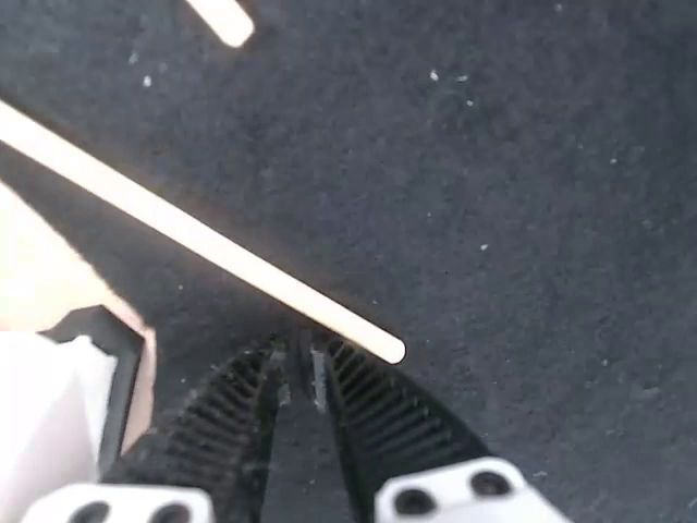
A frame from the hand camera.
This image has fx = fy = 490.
The camera is separated from the spot at pixel (63, 507) by 70 mm.
The z-distance from the camera to the chopstick seen at (195, 233) is 100 mm.
The z-distance from the camera to the spot at pixel (302, 291) is 108 mm.
The camera is separated from the spot at pixel (658, 252) by 112 mm.
